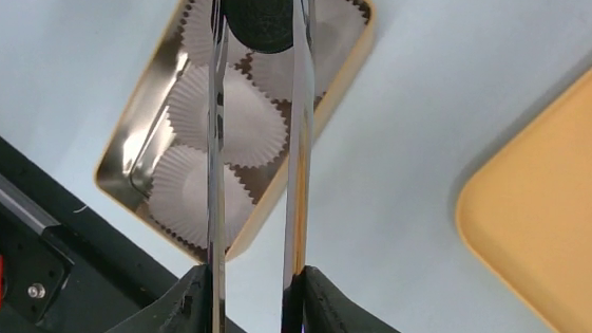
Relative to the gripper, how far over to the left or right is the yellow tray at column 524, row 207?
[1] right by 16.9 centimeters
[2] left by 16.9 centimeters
1
